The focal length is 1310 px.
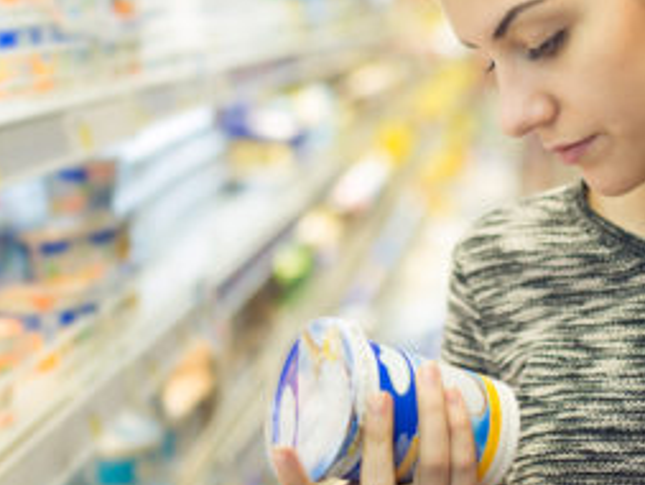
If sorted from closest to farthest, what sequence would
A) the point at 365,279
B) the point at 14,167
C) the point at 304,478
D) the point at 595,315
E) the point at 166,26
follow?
the point at 304,478
the point at 595,315
the point at 14,167
the point at 166,26
the point at 365,279

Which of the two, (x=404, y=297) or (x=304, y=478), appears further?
(x=404, y=297)

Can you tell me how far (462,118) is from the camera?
8170 millimetres

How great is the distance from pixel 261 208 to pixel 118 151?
593 mm

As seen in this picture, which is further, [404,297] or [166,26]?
[404,297]

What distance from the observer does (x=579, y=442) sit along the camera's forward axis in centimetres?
117

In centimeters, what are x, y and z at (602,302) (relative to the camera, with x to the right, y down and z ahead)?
(26, 6, 120)

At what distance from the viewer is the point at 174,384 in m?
2.63

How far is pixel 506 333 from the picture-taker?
4.18 ft

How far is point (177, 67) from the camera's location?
224cm

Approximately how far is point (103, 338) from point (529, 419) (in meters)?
0.95

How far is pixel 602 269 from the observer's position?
3.96 feet

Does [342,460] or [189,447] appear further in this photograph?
[189,447]

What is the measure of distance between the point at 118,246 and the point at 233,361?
3.22ft

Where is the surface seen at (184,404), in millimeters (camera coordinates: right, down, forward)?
(-264, 313, 2605)

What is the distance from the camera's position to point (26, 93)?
1.73 metres

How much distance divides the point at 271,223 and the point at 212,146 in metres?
0.34

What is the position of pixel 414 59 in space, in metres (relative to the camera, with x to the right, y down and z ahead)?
(0.42, -0.84, 6.00)

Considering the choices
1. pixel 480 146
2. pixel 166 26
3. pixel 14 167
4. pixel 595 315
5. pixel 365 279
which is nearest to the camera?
pixel 595 315

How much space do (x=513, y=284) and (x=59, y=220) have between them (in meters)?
0.99

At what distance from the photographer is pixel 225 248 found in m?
2.62

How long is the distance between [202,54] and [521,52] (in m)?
1.44

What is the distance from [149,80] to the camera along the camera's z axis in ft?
6.60
